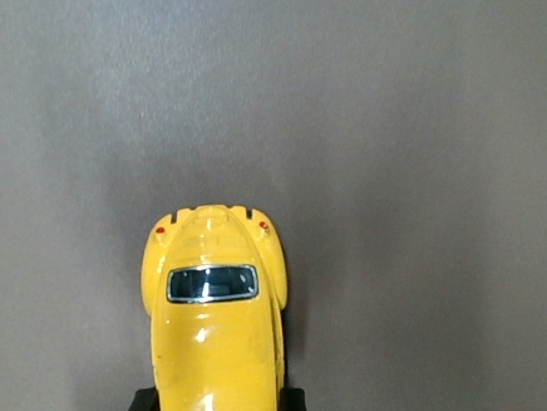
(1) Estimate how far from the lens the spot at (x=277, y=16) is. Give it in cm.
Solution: ~16.9 cm
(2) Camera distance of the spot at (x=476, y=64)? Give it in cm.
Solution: ~17.5 cm
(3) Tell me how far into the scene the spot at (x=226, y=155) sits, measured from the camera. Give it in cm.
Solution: ~17.1 cm
